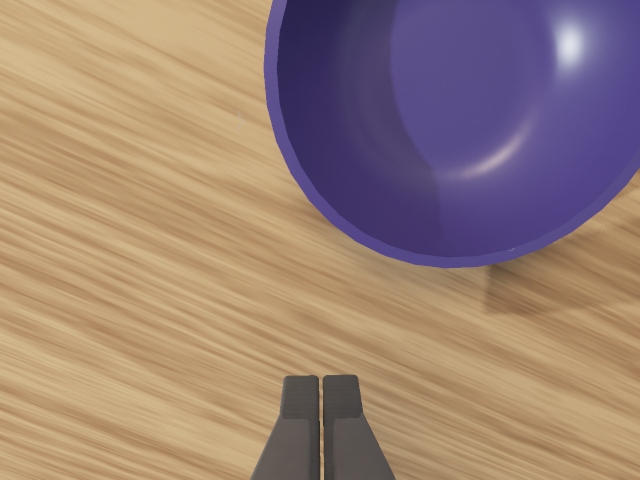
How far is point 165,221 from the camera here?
5.22 inches

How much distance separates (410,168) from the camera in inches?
4.74

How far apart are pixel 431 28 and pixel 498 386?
120 millimetres

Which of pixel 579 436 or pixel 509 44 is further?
pixel 579 436

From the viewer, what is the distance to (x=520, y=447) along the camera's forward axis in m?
0.156

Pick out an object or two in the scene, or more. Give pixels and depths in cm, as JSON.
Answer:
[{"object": "bowl", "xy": [456, 119], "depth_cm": 11.7}]

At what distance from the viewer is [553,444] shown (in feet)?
0.510

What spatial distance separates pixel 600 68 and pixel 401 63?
49 mm

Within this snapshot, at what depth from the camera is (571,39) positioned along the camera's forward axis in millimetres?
105

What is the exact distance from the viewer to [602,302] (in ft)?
0.450

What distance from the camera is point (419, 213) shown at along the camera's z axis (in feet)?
0.378

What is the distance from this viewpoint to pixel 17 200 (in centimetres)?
13.2

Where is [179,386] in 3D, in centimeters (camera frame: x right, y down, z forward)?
(-5.2, 5.4, 15.2)

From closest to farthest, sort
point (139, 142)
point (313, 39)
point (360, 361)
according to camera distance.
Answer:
point (313, 39) < point (139, 142) < point (360, 361)

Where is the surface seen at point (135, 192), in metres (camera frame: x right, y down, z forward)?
(-0.058, -0.015, 0.130)

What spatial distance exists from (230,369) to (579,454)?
0.443ft

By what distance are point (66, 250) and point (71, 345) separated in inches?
1.43

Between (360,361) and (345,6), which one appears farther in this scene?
(360,361)
